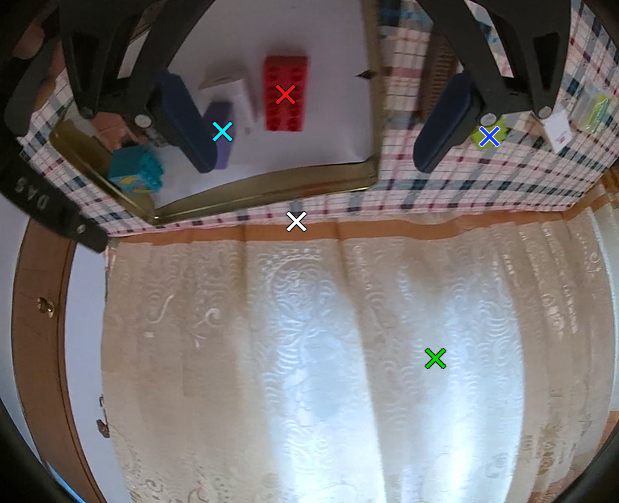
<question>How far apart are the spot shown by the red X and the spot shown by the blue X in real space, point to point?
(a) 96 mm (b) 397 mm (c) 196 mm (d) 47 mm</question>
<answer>c</answer>
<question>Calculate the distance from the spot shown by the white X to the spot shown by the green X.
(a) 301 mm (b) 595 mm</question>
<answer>a</answer>
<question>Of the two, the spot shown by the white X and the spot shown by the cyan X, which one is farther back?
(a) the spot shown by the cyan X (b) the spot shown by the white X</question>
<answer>b</answer>
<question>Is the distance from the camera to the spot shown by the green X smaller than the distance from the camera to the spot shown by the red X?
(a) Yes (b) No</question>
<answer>b</answer>
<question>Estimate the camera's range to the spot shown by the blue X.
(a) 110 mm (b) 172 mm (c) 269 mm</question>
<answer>b</answer>
